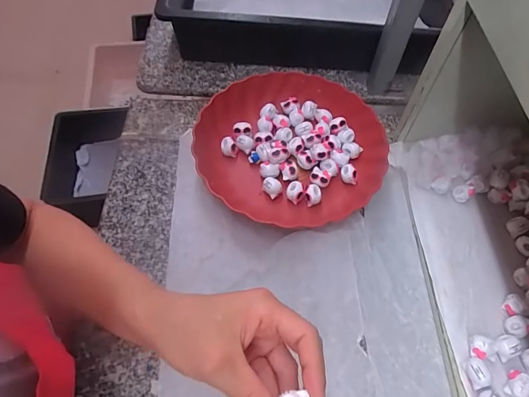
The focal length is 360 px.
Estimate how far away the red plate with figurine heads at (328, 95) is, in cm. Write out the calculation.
Endpoints: (191, 149), (388, 149)
Physical size: about 26.2 cm
Apparent size = 388 - 191 = 197 px
Depth = focal length * physical size / apparent size = 360 * 26.2 / 197 = 47.9 cm
